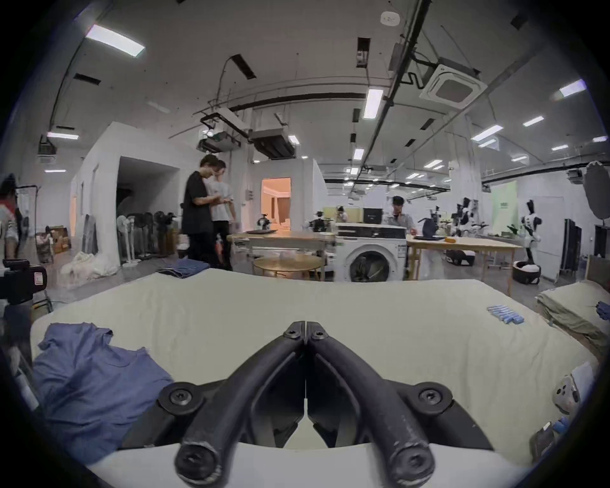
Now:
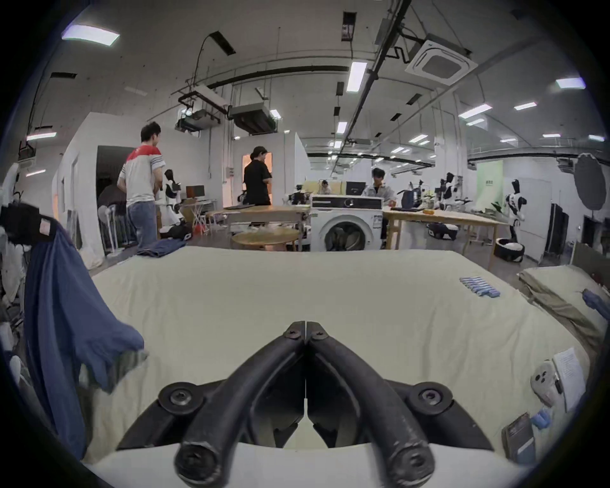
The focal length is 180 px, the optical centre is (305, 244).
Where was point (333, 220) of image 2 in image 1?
[359, 249]
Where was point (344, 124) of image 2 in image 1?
[361, 151]
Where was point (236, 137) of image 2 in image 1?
[256, 161]
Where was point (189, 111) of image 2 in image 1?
[210, 132]
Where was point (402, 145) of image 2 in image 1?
[417, 171]
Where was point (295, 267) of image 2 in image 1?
[328, 298]
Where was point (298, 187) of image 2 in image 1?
[319, 214]
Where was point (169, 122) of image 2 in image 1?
[190, 142]
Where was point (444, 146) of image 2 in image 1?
[459, 170]
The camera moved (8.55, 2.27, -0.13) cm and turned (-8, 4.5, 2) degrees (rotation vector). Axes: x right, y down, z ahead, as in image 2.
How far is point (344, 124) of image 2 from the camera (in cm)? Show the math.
Match in image 1: (361, 151)
Lens distortion: too large to triangulate
Depth by eye ≈ 587.2 cm
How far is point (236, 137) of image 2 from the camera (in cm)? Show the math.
Match in image 1: (256, 161)
Lens distortion: too large to triangulate
Depth by eye ≈ 586.3 cm
